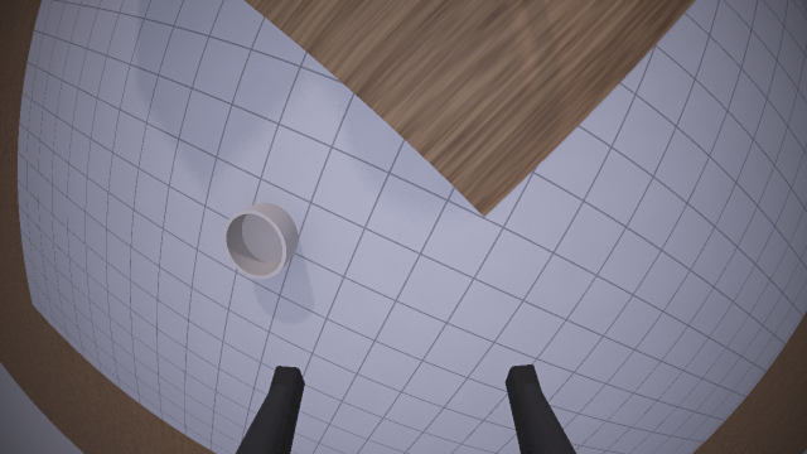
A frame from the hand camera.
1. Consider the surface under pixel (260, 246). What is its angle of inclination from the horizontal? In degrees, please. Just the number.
0
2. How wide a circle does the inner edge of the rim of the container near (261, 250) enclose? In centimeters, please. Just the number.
3.3
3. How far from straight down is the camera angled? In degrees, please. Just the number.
19
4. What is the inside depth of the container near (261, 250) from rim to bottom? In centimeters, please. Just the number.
1.5
